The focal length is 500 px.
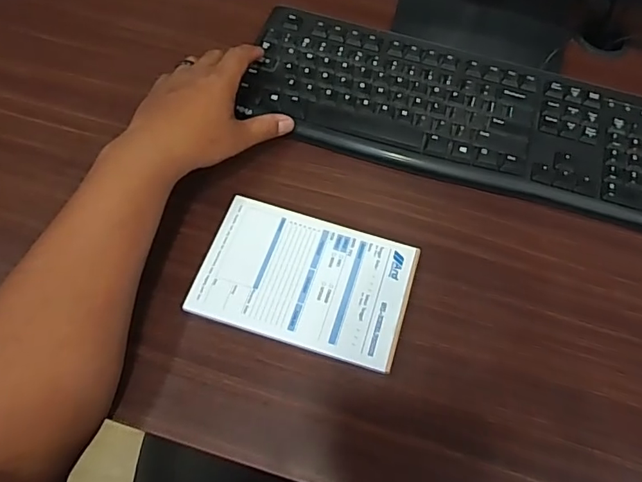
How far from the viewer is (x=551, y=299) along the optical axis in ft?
1.317

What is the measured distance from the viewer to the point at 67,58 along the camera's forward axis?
0.516m

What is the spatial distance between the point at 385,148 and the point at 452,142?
0.063 meters

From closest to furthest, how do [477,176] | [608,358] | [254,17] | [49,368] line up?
1. [49,368]
2. [608,358]
3. [477,176]
4. [254,17]

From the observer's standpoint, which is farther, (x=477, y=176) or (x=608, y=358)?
(x=477, y=176)

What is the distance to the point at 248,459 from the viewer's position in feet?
1.213

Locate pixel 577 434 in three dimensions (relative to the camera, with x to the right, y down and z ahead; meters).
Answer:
(0.188, 0.140, 0.366)

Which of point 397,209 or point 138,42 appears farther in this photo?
point 138,42

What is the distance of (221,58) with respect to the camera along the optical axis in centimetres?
43.4

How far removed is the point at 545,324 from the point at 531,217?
0.095 metres

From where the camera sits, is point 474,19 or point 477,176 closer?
point 477,176

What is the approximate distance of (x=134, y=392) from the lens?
1.259ft

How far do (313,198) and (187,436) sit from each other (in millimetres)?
209

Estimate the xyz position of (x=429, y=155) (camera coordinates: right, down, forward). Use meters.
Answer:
(0.101, -0.080, 0.450)

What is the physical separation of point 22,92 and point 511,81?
0.483 meters

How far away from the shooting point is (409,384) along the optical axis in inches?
15.03

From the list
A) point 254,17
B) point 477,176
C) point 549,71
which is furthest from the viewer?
point 254,17

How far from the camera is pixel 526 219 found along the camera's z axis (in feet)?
1.418

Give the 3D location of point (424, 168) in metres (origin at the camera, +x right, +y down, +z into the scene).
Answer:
(0.096, -0.068, 0.451)

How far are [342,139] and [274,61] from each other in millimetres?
112

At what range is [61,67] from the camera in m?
0.511

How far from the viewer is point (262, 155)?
1.527 ft

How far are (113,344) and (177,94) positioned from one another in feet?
0.639
